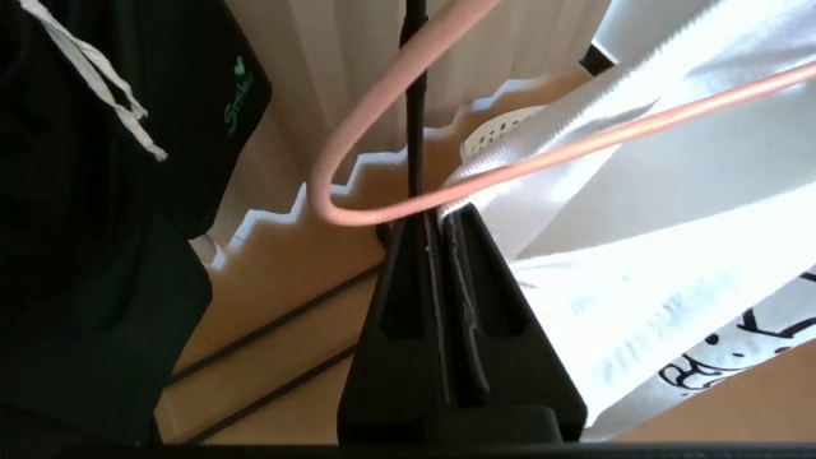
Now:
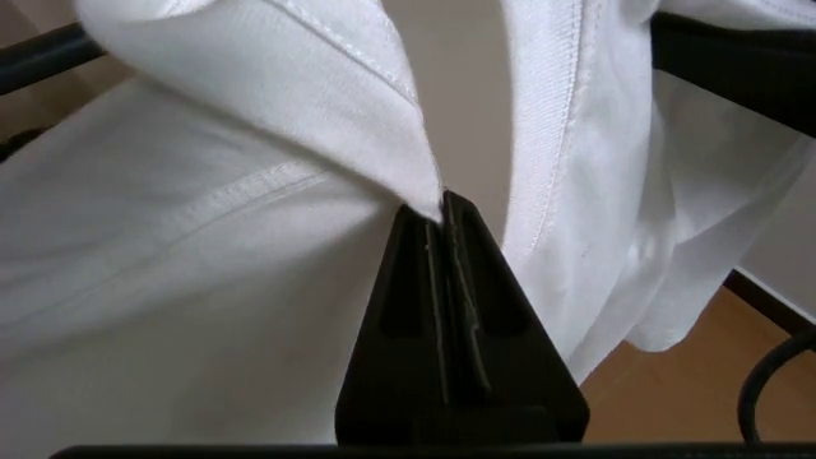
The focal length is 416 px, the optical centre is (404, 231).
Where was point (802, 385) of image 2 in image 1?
out of view
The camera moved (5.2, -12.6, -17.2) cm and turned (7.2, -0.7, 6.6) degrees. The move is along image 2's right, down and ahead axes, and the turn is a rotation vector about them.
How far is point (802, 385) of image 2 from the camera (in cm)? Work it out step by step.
In image 1: out of view, so can't triangulate
Depth by eye ≈ 117.7 cm
